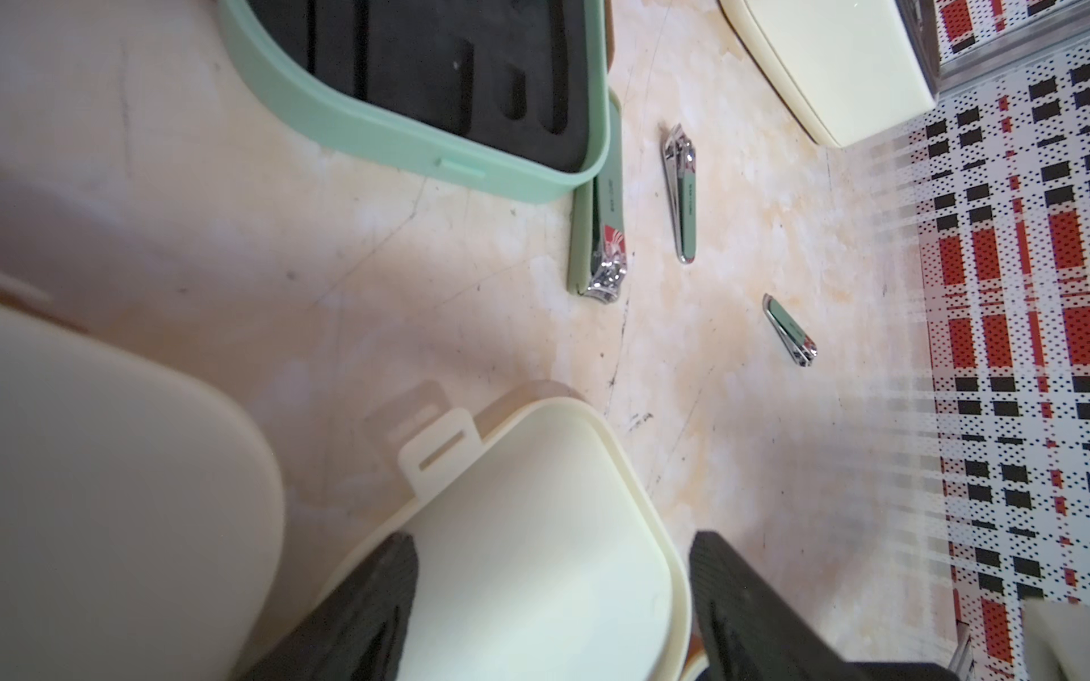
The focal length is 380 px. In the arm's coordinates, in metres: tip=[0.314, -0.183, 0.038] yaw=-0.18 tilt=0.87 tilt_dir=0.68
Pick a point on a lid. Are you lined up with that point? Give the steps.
Lid: at (554, 585)
Where the gripper would land if lowered straight down: (499, 527)
Error right in the picture ≈ 0.021 m
Error up in the picture ≈ -0.021 m
Picture right, in the arm's axes = (cos(yaw), sin(yaw)) = (cos(-0.18), sin(-0.18)) = (0.984, -0.179)
Picture up, in the arm's axes = (-sin(yaw), cos(yaw)) = (0.179, 0.984)
Move = error right × picture right + error up × picture up = 0.021 × (0.984, -0.179) + (-0.021) × (0.179, 0.984) = (0.017, -0.024) m
Target = tip + move = (0.314, -0.183) + (0.017, -0.024) = (0.331, -0.207) m
Distance to move = √(0.017² + (-0.024)²) = 0.029 m
Lined up (within 0.02 m)? 0.029 ≥ 0.02, so no
